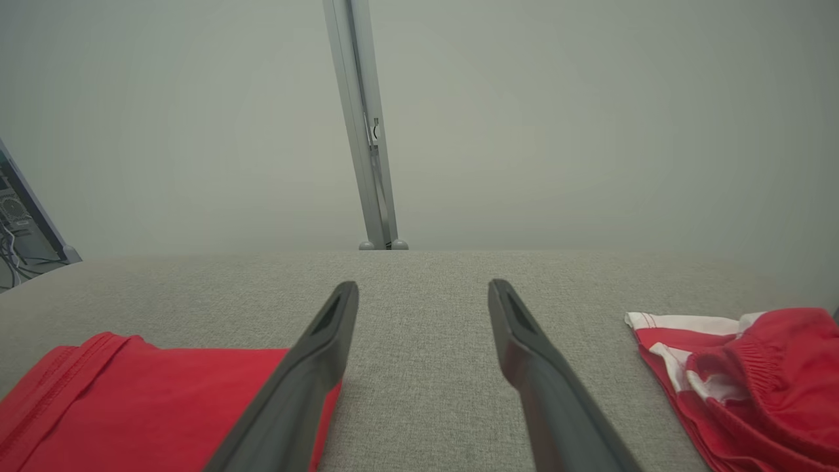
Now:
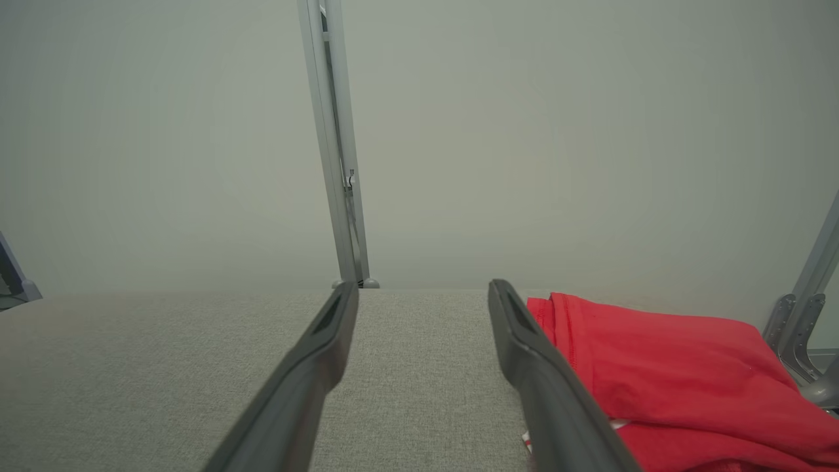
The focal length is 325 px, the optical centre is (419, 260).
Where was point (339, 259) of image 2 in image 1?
[365, 219]
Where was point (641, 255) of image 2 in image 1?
[707, 213]
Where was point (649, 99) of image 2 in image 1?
[733, 21]
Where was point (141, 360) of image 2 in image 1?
[158, 327]
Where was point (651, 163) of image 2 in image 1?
[730, 101]
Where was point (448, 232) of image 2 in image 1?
[483, 188]
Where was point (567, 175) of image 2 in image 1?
[625, 117]
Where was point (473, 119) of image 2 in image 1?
[515, 53]
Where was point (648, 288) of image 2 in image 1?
[712, 250]
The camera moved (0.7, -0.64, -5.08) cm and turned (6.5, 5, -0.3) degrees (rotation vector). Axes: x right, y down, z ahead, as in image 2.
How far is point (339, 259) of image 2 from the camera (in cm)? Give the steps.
Match in image 1: (365, 219)
Lens distortion: small
With the camera's turn undone = (365, 219) rotated by (-6.5, -5, 0.3) degrees = (336, 255)
Parallax in y = 255 - 259 = -4 px, too small to triangulate
Estimated depth: about 78.9 cm
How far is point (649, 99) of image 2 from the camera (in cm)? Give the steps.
Match in image 1: (733, 21)
Lens distortion: too large to triangulate
Estimated depth: about 57.6 cm
